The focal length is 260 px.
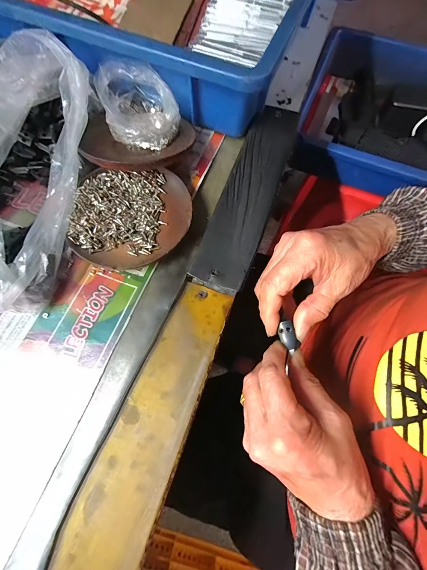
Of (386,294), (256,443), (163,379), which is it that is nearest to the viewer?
(256,443)

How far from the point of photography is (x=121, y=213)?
0.800 feet

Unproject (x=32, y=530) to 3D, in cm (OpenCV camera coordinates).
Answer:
(-12.0, 16.3, 17.5)

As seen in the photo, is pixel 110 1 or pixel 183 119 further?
pixel 110 1

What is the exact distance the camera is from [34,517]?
178 mm

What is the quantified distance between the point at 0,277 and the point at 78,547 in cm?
20.2

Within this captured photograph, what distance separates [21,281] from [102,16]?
0.40 m

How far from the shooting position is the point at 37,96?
0.827 ft

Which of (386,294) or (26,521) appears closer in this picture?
(26,521)

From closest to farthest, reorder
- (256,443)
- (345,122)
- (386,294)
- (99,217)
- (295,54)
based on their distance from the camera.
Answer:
(256,443) → (99,217) → (386,294) → (295,54) → (345,122)

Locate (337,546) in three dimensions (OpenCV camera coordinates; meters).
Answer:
(0.077, 0.162, 0.163)

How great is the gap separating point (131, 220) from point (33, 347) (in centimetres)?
13.6

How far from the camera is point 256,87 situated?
0.23m

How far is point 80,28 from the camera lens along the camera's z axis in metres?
0.24

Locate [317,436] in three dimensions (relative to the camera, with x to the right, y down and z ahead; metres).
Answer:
(0.066, 0.096, 0.168)

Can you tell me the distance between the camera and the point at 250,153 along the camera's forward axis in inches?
11.01

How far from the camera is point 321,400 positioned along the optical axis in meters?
0.19

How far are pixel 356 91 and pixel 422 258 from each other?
1.380 ft

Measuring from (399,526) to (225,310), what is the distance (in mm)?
189

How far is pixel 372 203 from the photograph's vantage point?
449 mm

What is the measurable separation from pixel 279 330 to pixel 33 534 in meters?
0.22

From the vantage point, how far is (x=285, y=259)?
0.20 metres

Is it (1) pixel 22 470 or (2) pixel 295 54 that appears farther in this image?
(2) pixel 295 54
